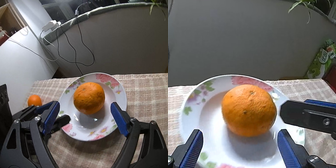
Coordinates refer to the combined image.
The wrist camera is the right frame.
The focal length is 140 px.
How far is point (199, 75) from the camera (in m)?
0.58
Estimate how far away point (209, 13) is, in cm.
40.8
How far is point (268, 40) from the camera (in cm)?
57.7
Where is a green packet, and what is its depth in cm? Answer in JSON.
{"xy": [323, 60], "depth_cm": 72.5}
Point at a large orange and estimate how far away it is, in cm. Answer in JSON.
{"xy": [249, 110], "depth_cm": 16.1}
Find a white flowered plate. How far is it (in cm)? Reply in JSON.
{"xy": [206, 117], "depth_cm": 19.6}
